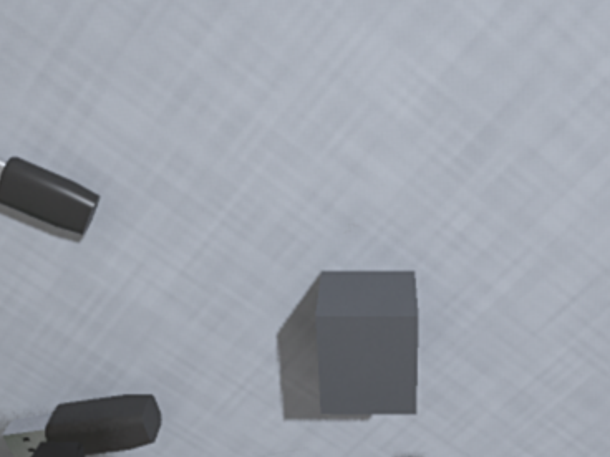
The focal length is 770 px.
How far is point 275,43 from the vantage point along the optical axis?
15.1 cm

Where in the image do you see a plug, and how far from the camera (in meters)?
(35, 191), 0.163 meters

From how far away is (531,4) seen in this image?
143mm

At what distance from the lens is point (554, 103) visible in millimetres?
151

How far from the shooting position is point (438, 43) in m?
0.15

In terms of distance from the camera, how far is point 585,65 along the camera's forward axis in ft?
0.48

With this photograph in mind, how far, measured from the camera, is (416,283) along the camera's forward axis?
0.17 m

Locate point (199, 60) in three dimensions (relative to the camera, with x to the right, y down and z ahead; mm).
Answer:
(-21, -33, 154)

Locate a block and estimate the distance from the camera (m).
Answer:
(368,341), 0.160 m

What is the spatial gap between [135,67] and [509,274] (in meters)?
0.09

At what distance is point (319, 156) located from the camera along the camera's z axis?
0.528 ft

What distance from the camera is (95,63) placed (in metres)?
0.16

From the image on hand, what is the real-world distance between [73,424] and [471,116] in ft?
0.39

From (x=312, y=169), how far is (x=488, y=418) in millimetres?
79

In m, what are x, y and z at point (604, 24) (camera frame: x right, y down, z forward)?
(0.057, -0.039, 0.143)
